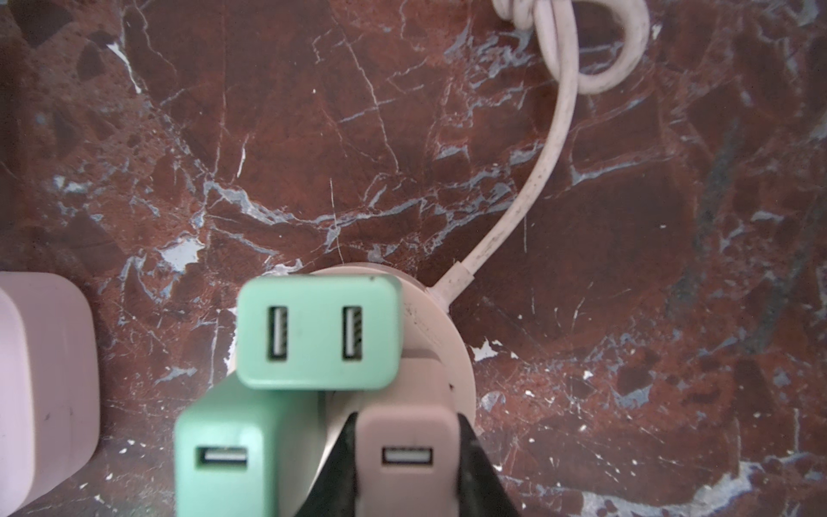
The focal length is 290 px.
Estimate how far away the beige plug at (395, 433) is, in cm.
7.0
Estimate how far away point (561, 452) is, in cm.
14.5
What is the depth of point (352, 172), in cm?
14.4
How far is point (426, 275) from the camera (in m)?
0.144
